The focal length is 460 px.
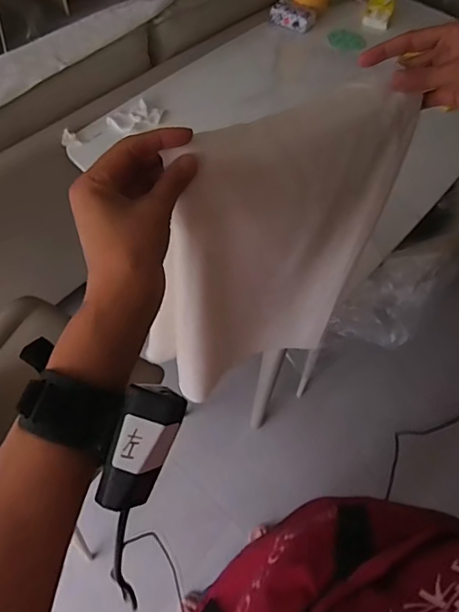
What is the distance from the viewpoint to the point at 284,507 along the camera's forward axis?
62.77 inches

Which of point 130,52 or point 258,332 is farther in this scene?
point 130,52

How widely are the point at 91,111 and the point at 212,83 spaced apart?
1.250ft

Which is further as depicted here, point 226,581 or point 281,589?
point 226,581

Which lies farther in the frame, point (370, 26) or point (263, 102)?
point (370, 26)

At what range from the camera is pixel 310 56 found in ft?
4.85

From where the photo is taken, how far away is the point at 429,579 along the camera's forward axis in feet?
1.08

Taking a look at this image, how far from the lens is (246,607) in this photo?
1.704 feet

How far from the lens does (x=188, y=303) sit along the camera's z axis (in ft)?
1.72

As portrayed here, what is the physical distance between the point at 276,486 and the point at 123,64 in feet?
4.68

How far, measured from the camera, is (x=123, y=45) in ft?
4.05

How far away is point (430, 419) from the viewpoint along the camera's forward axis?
1523 mm

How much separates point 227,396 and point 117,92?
104.9 centimetres

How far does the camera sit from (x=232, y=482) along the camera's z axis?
5.068 feet

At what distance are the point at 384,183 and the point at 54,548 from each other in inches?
19.29

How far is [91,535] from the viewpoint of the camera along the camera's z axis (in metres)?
1.38

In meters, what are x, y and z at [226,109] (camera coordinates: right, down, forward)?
(-0.010, -0.578, 1.308)

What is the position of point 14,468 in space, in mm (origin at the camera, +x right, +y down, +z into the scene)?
(-118, 88, 257)

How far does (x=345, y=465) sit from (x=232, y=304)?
48.85 inches

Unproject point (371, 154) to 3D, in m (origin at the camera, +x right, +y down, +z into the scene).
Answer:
(0.150, -0.160, 0.475)

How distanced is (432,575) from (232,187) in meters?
0.32

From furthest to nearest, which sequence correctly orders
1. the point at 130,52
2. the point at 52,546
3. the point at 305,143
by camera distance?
the point at 130,52, the point at 305,143, the point at 52,546

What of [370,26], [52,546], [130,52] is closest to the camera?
[52,546]
